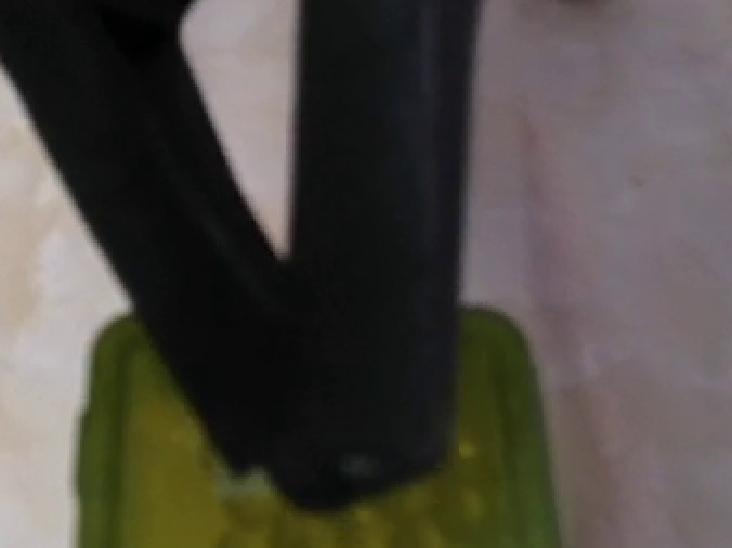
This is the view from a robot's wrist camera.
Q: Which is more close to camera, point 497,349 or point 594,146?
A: point 497,349
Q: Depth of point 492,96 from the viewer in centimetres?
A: 24.9 cm
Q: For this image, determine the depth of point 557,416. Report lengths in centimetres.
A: 20.2 cm
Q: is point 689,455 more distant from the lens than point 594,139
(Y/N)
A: N
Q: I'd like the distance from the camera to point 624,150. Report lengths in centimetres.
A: 24.0 cm
